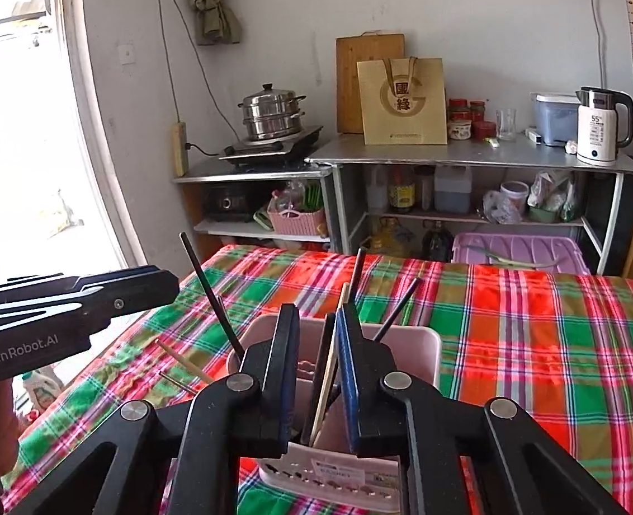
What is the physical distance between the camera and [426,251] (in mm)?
1549

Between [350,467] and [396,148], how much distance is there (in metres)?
1.125

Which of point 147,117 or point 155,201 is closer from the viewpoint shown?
point 147,117

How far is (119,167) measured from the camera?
1164 millimetres

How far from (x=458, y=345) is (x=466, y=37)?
1.302 meters

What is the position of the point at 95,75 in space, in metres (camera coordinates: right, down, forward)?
(-0.839, -0.665, 0.966)

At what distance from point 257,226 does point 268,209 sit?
0.118 m

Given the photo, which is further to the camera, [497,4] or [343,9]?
[343,9]

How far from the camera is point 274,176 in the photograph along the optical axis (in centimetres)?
119.4

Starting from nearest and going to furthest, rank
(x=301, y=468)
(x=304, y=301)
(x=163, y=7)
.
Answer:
(x=301, y=468)
(x=304, y=301)
(x=163, y=7)

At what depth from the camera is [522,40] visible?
3.297ft

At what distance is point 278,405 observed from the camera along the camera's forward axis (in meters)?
0.072

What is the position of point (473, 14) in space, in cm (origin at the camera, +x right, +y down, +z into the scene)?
(64.8, -97.1, 103.2)

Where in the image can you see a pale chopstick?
(331, 368)

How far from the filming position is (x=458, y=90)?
1.231 m

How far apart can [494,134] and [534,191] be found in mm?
286

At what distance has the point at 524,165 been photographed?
2.894 ft

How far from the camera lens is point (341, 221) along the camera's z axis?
1.267m
